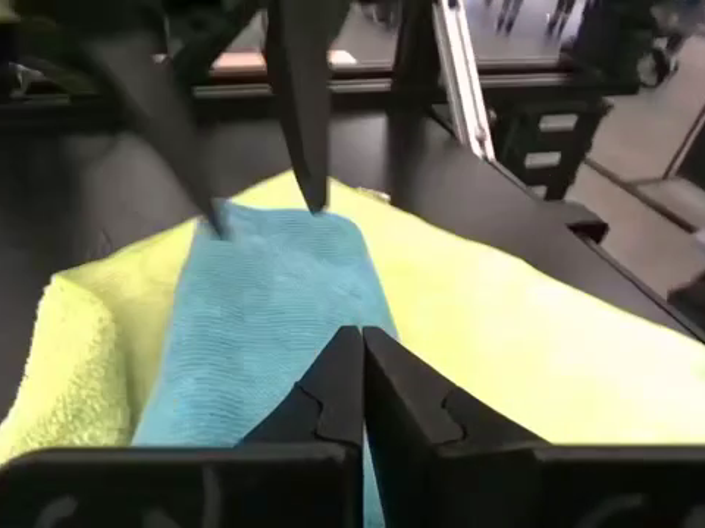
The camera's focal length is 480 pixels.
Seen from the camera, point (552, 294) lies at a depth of 0.244 m.
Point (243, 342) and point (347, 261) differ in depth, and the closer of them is point (243, 342).
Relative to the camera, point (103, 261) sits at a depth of 0.226 m.
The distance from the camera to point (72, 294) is 0.189 m.
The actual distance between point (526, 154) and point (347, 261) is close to 0.402 m.
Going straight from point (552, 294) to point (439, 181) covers 0.129 m.
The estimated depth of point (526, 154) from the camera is 0.536 m.
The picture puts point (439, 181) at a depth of 0.342 m.
